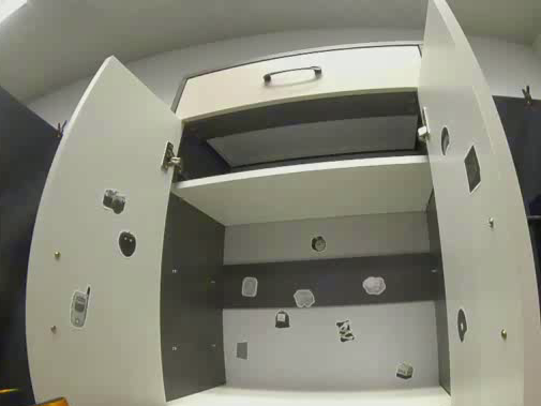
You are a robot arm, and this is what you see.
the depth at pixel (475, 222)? 28.9cm
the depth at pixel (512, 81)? 154.8cm
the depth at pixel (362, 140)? 79.5cm
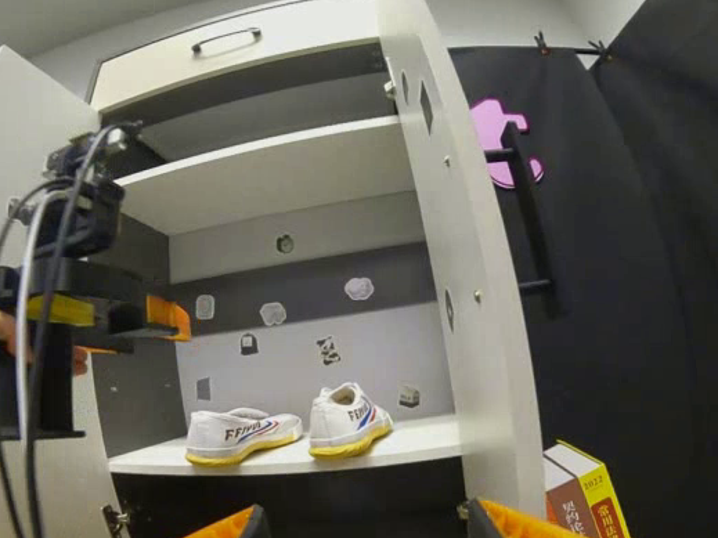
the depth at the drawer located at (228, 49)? 61.8cm
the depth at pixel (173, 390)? 76.2cm
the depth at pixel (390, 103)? 78.3cm
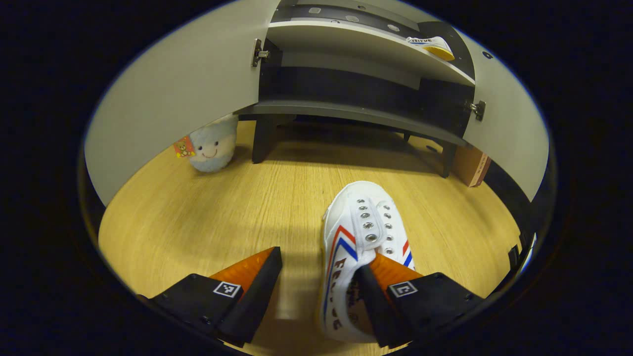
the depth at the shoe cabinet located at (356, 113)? 23.4cm
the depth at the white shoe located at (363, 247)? 11.7cm
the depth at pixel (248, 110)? 21.9cm
